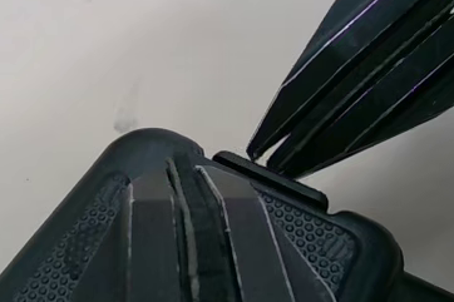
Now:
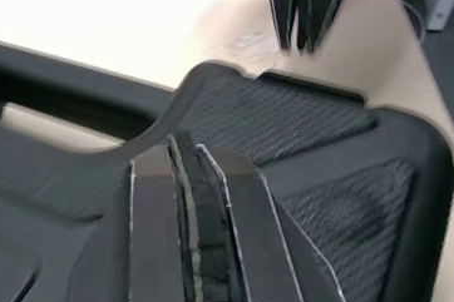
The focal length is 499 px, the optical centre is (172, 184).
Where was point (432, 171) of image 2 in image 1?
moved
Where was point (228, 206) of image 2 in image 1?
on the gripper
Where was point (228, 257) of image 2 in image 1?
on the gripper
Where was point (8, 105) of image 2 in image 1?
out of view
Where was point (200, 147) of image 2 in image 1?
on the gripper
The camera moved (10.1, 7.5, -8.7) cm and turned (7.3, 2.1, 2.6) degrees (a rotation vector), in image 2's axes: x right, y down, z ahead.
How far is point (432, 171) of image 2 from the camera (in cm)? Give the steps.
In image 1: it moved, so can't triangulate
Estimated depth ~ 11.7 cm
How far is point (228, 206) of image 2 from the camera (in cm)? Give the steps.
In image 1: it moves with the camera, so can't triangulate
Estimated depth ~ 7.0 cm
